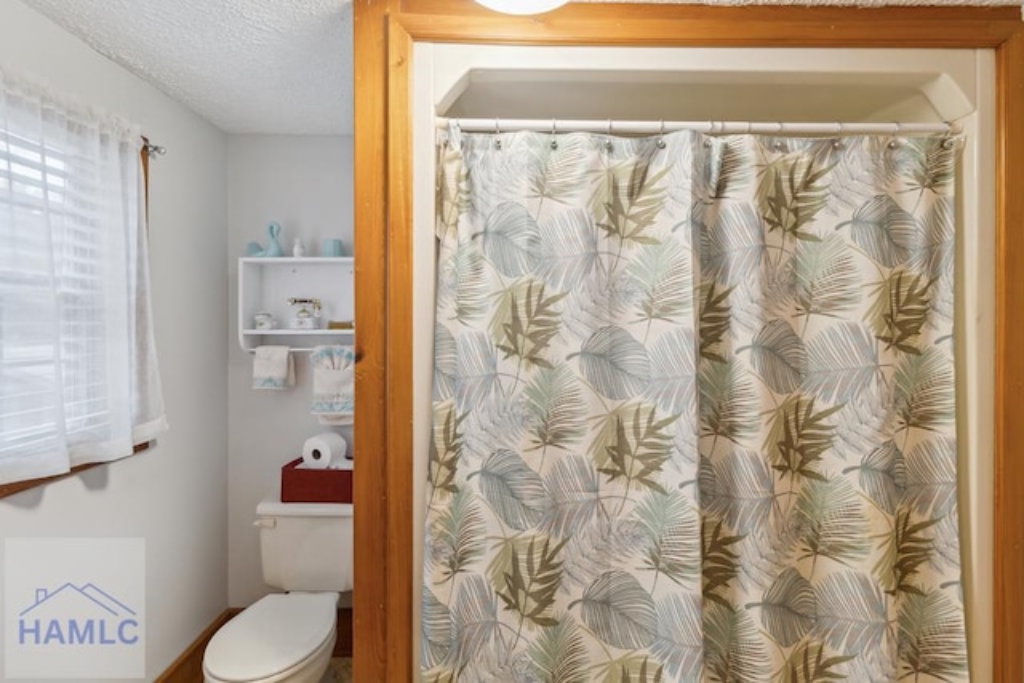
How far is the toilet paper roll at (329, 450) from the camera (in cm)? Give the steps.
Edges: (302, 450), (347, 450)
Actual size ~ 19.8 cm
Size in the image = 347 - 302 = 45 px
Focal length ~ 550 px
Distance from the camera = focal length * actual size / size in the image = 550 * 19.8 / 45 = 242.0 cm
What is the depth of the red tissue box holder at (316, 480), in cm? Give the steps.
Edges: (281, 480), (353, 481)
Actual size ~ 30.8 cm
Size in the image = sqrt((353 - 281)**2 + (481 - 480)**2) = 72 px
Distance from the camera = focal length * actual size / size in the image = 550 * 30.8 / 72 = 235.3 cm
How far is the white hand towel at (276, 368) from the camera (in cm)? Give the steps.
Edges: (273, 345), (273, 390)
Actual size ~ 19.7 cm
Size in the image = 390 - 345 = 45 px
Distance from the camera = focal length * actual size / size in the image = 550 * 19.7 / 45 = 240.8 cm
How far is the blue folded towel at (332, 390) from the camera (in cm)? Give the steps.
Edges: (332, 345), (332, 425)
Actual size ~ 34.5 cm
Size in the image = 425 - 345 = 80 px
Distance from the camera = focal length * actual size / size in the image = 550 * 34.5 / 80 = 237.2 cm
